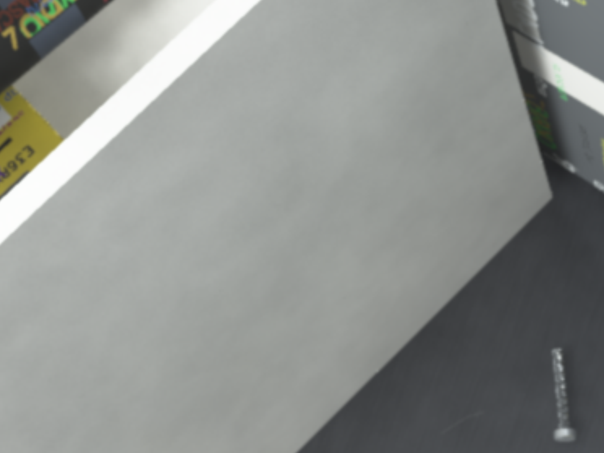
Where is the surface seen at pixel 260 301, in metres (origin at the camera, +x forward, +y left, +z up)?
(0.409, 0.013, -0.023)

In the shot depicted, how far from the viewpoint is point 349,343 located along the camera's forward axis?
47.2cm

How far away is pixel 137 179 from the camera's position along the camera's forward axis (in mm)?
328

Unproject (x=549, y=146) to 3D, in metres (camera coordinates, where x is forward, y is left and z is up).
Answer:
(0.508, -0.094, 0.030)

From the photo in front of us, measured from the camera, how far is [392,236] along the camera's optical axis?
441 mm

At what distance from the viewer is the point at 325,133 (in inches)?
14.68

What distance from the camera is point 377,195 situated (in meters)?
0.42

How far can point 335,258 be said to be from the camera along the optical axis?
16.71 inches

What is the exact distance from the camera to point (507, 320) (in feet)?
1.64

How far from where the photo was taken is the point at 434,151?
0.42m

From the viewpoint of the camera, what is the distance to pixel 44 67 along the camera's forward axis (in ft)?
1.98
